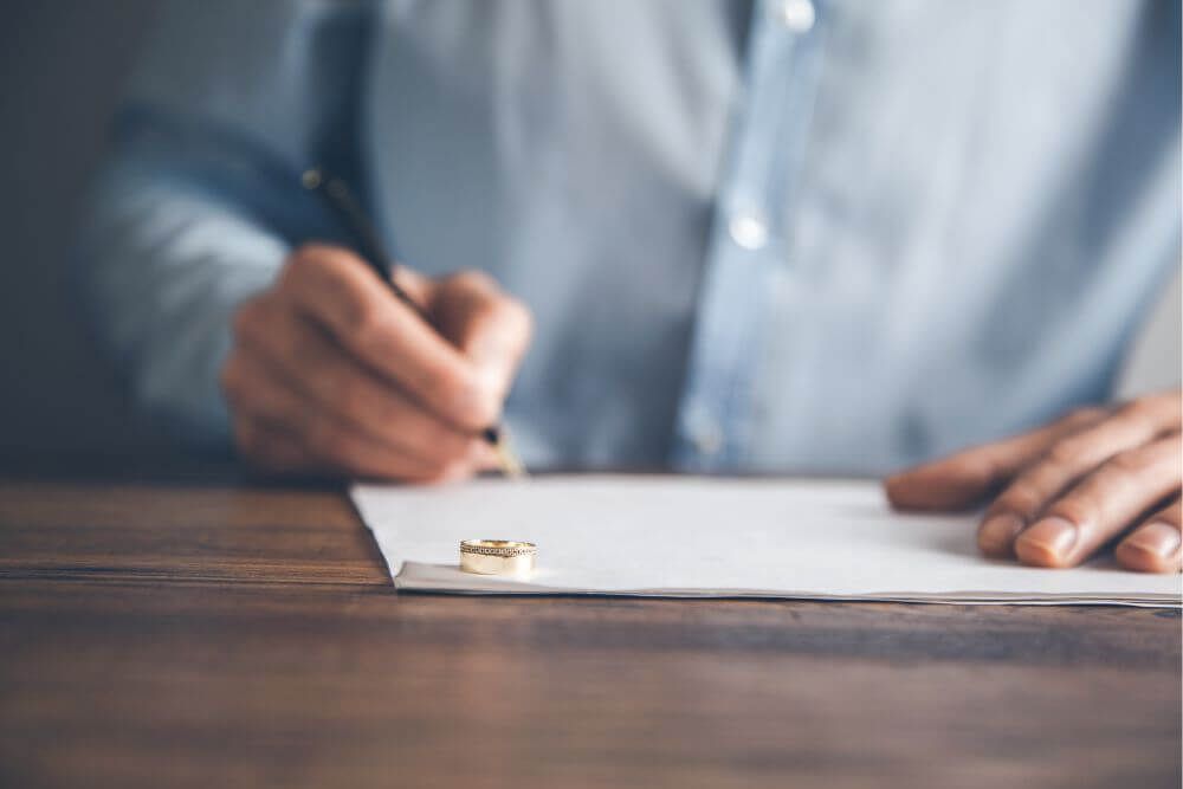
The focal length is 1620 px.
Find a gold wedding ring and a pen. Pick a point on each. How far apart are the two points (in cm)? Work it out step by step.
Gold wedding ring: pixel (497, 557), depth ≈ 41.7 cm
Pen: pixel (386, 273), depth ≈ 59.6 cm
Gap across the image ≈ 10.1 cm
Depth gap = 59.6 − 41.7 = 17.9 cm
Total distance = √(gap across the image² + depth gap²) = √(10.1² + 17.9²) = 20.6 cm
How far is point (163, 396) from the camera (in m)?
0.707
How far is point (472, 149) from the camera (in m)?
0.784
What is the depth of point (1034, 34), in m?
0.764
